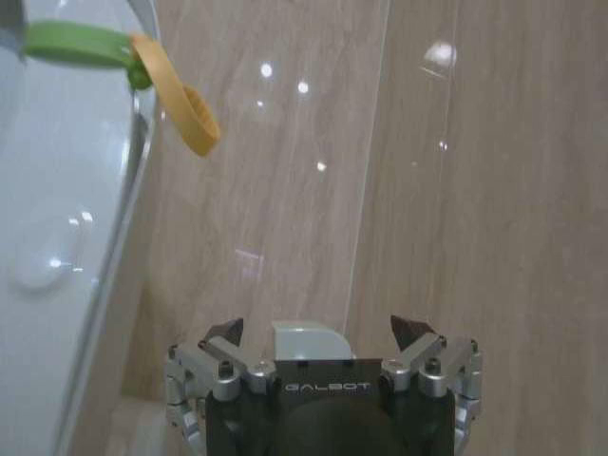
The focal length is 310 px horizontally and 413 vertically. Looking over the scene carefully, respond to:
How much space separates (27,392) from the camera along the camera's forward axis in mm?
171

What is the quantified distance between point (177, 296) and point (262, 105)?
338mm

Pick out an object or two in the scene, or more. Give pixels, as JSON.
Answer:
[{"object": "strap", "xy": [161, 91]}]

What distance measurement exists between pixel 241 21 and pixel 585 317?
2.243 ft

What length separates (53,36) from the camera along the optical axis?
23.9cm

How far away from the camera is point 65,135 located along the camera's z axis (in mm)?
222

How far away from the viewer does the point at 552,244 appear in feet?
0.83

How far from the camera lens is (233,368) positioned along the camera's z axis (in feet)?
0.40

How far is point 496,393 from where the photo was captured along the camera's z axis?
271mm

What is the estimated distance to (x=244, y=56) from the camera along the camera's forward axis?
0.65 metres

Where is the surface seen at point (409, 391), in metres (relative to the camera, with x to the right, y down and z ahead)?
(0.040, 0.047, 0.120)

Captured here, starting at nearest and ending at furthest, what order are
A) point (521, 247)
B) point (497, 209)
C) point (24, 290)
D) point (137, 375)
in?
point (24, 290)
point (521, 247)
point (497, 209)
point (137, 375)

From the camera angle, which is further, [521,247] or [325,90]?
[325,90]

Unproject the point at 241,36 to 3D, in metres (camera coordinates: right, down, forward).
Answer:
(-0.144, -0.318, 0.657)

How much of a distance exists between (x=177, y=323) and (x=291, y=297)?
0.718ft

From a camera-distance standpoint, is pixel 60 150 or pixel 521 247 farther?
pixel 521 247

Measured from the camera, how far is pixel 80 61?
244mm

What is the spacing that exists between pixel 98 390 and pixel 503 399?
31.6 centimetres
